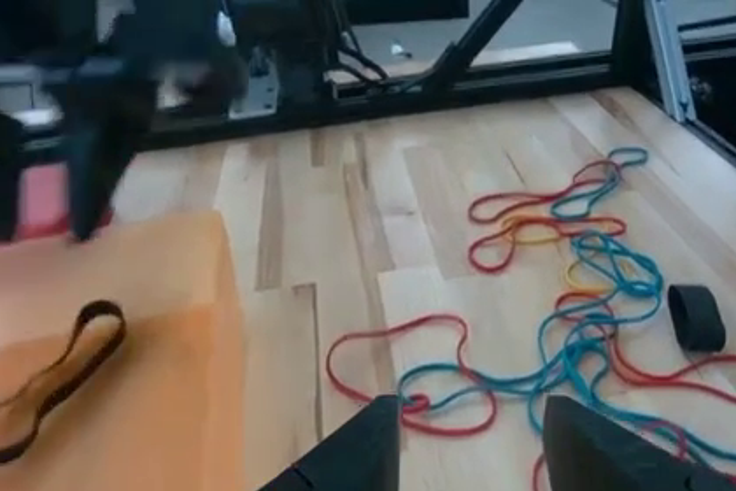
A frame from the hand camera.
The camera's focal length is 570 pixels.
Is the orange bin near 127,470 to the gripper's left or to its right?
Left.
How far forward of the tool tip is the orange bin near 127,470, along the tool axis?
About 149 mm.
